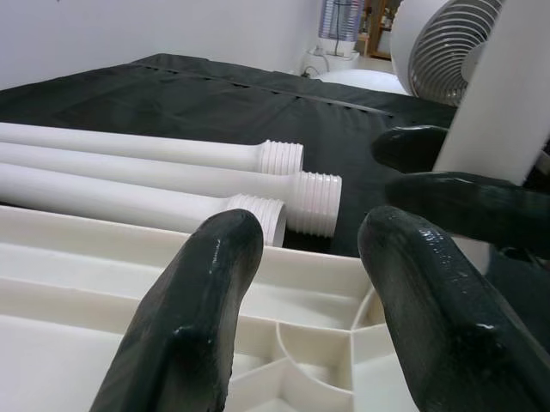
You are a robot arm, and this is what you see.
Q: Depth of the spot at (88, 154) from the viewer in metres? Number only.
A: 0.289
Q: Tell me the distance from the viewpoint to the round corner socket near (345, 342). Give it in metres. Number only.
A: 0.160
Q: What's the length of the vector from the round corner socket near (345, 342) to the held leg near (507, 94) in metres? Number only.
A: 0.122
Q: does the spot at (20, 88) sit closer to the lens than the spot at (310, 394) does
Yes or no?
A: No.
Q: What distance is the held leg near (507, 94) from the camera at in metres? Number only.
A: 0.130
